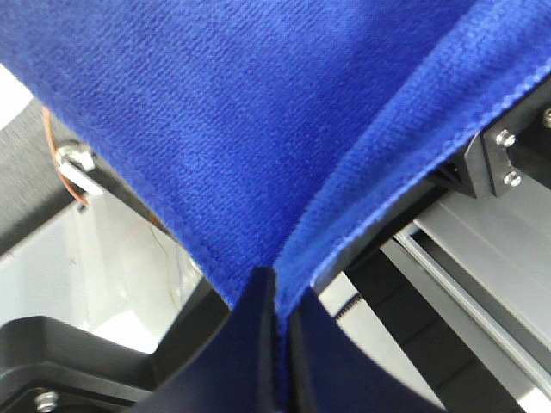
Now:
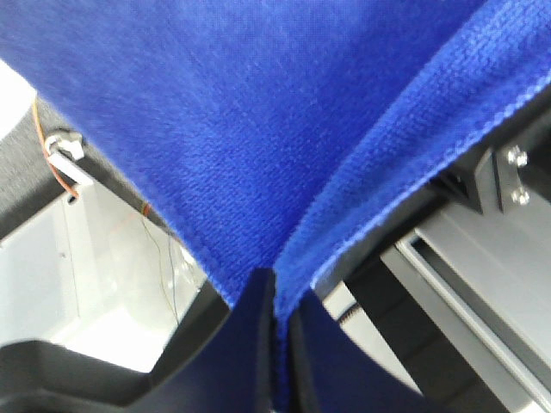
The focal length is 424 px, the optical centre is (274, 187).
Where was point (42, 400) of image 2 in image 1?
[49, 371]
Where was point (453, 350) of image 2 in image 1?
[452, 334]
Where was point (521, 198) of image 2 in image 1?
[513, 180]
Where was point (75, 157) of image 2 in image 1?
[86, 168]
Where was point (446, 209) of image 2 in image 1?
[444, 200]
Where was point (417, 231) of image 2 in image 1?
[416, 222]
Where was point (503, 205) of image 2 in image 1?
[495, 187]
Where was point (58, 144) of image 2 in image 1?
[69, 155]
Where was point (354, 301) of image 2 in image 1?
[354, 291]
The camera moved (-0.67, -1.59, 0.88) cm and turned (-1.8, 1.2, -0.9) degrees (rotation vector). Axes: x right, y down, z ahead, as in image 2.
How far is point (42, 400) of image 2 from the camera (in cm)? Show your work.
Same point in image 1: (49, 371)
Lens distortion: small
Corrected for the turn = (49, 371) rotated by (1.8, -1.2, 0.9) degrees = (38, 354)
Disparity in y = 354 - 400 = -46 px
Pixels from centre = 354 - 187 = 167 px
Depth = (focal length * move down - pixels from centre * move ahead) / disparity = (424 * (-1.59) - 167 * 0.88) / (-46) = (-674.16 - 146.96) / (-46) = -821.12 / (-46) = 17.9 cm
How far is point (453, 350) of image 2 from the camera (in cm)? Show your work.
Same point in image 1: (452, 334)
Lens distortion: small
Corrected for the turn = (452, 334) rotated by (1.8, -1.2, 0.9) degrees = (438, 321)
Disparity in y = 321 - 350 = -29 px
Pixels from centre = 321 - 187 = 134 px
Depth = (focal length * move down - pixels from centre * move ahead) / disparity = (424 * (-1.59) - 134 * 0.88) / (-29) = (-674.16 - 117.92) / (-29) = -792.08 / (-29) = 27.3 cm
